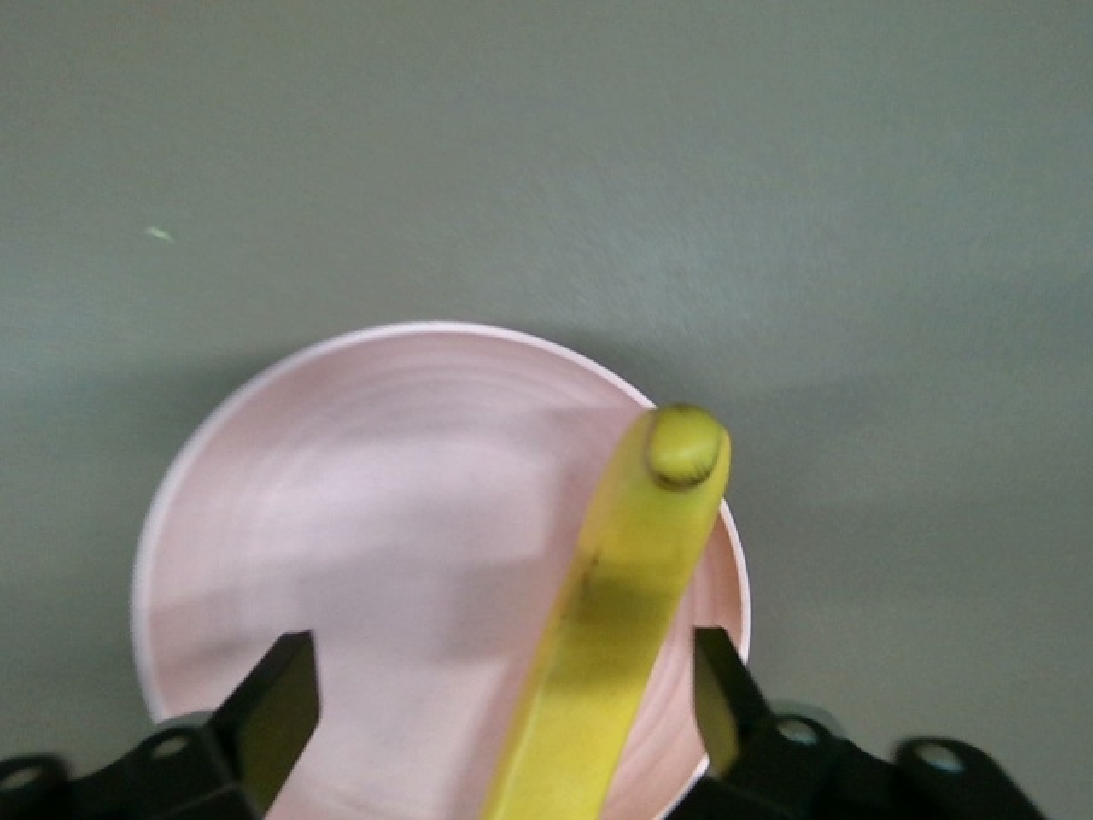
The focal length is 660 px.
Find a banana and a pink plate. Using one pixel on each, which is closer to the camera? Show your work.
Banana: at (651, 516), depth ≈ 17.0 cm
Pink plate: at (385, 494), depth ≈ 22.7 cm
Compare the depths: 17.0 < 22.7
Answer: banana
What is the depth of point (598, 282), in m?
0.228
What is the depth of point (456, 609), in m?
0.233
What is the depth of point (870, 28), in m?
0.221
